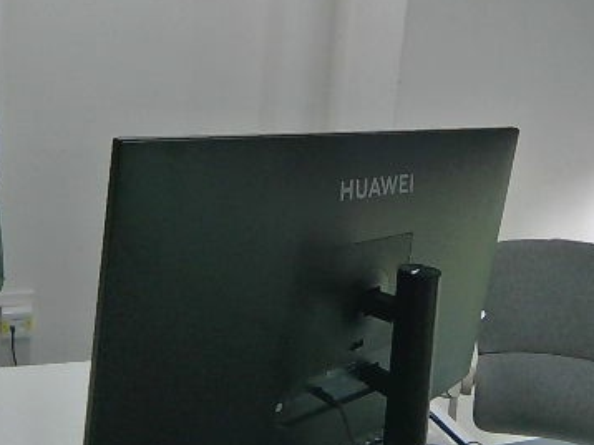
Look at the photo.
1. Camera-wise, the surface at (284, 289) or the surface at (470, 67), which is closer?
surface at (284, 289)
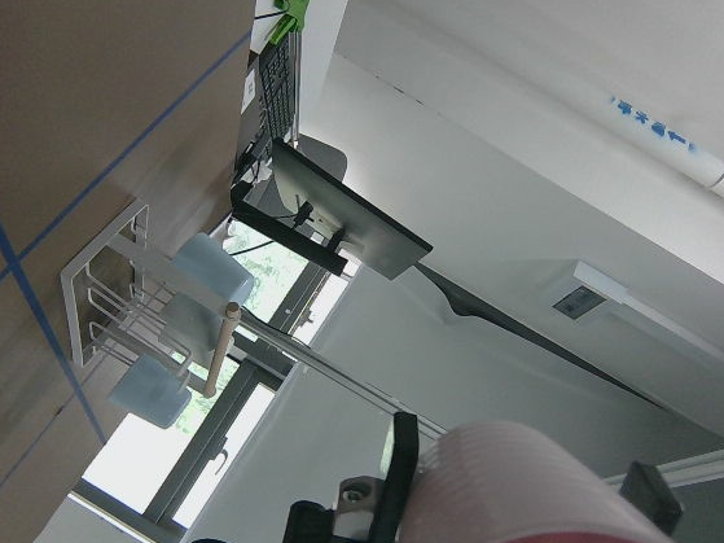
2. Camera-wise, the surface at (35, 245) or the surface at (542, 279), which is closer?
surface at (35, 245)
